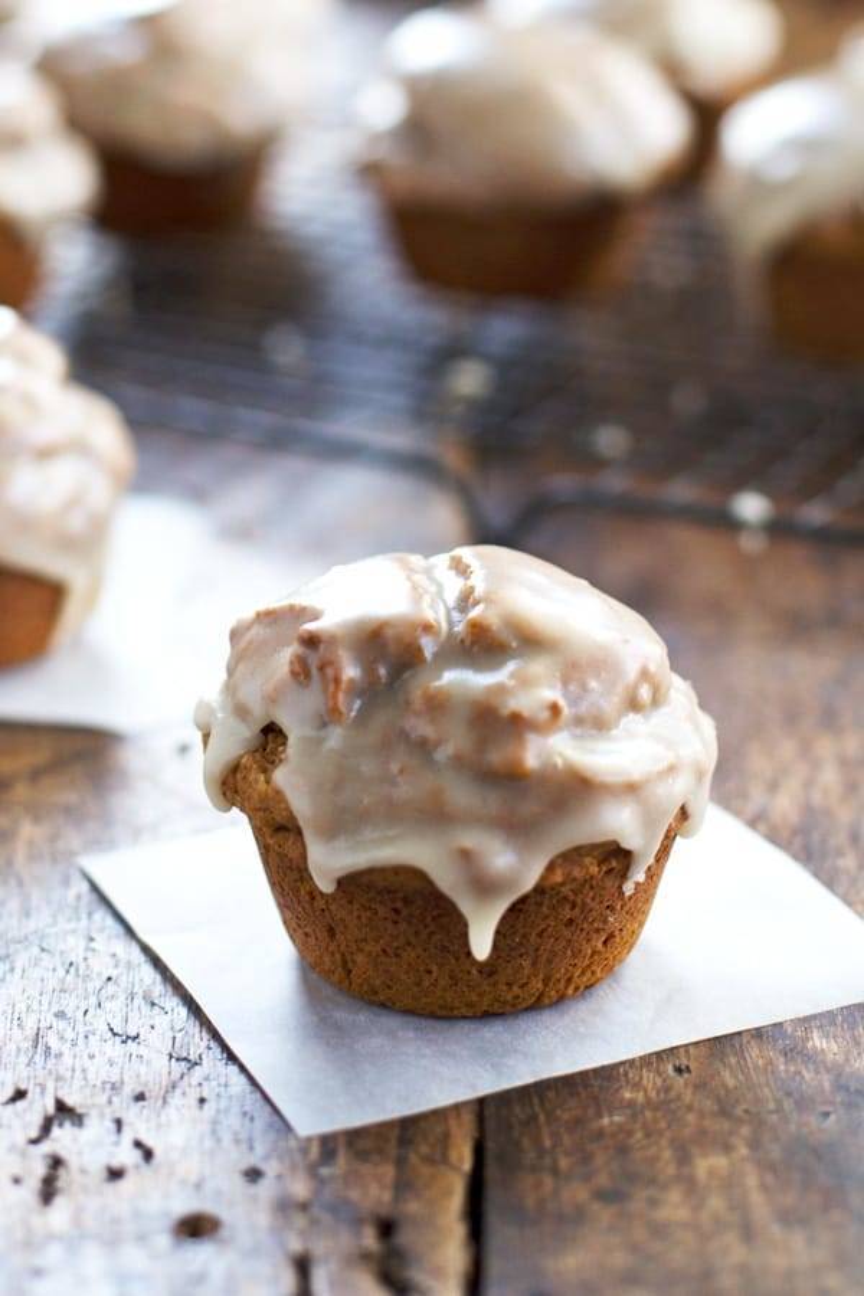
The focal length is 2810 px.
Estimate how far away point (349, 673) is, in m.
0.428
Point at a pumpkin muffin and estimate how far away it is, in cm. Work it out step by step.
Pixel: (460, 775)
Edge pixels: (231, 671), (663, 866)
Size in the image = √((663 − 231)² + (866 − 671)²) = 474 px
Actual size ≈ 7.3 cm
Distance = focal length × actual size ÷ size in the image = 2810 × 7.3 ÷ 474 = 43.3 cm
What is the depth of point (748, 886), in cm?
48.1
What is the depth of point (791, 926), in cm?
46.9
